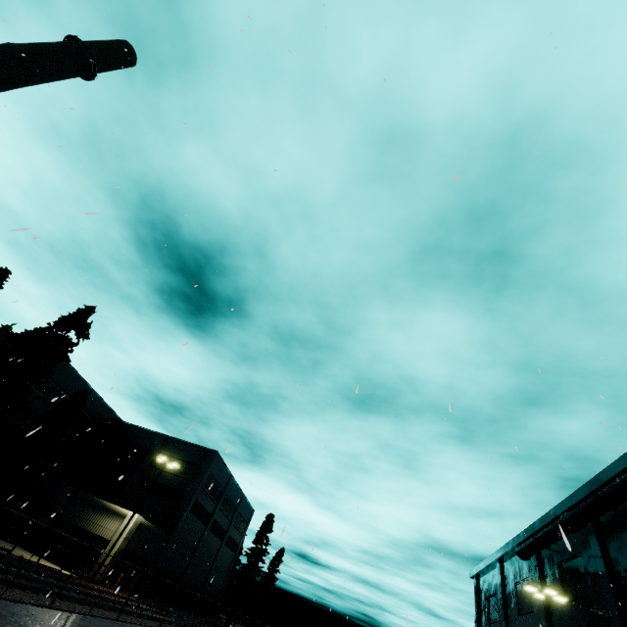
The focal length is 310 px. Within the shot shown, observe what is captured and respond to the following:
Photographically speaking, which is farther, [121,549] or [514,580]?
[514,580]

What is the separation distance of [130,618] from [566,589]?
3111cm

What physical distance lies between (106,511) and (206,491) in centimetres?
1310

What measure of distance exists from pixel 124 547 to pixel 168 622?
998 centimetres

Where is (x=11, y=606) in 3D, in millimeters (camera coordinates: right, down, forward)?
(-9633, 9352, 9992)

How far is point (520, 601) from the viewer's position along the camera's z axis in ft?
102

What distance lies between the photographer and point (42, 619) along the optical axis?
10.2m

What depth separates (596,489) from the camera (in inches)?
843

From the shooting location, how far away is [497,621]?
116ft

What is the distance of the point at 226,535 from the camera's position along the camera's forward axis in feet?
159

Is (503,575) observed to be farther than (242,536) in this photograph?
No

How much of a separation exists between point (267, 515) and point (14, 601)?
237 feet

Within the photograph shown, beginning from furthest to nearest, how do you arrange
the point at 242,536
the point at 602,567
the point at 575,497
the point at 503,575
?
the point at 242,536
the point at 503,575
the point at 575,497
the point at 602,567

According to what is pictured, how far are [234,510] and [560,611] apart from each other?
4217 centimetres

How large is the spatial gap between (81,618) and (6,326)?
1131 inches

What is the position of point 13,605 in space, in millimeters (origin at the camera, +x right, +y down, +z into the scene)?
(-9750, 9496, 10180)

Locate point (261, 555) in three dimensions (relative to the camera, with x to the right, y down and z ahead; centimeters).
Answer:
(-1125, 5206, 6731)

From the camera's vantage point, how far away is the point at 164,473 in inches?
1583

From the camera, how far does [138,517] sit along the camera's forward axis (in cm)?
2955

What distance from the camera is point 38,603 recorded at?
1212 cm

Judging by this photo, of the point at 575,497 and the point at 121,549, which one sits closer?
the point at 575,497

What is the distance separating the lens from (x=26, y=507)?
30938 millimetres

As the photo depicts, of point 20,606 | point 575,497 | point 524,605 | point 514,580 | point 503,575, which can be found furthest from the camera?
point 503,575
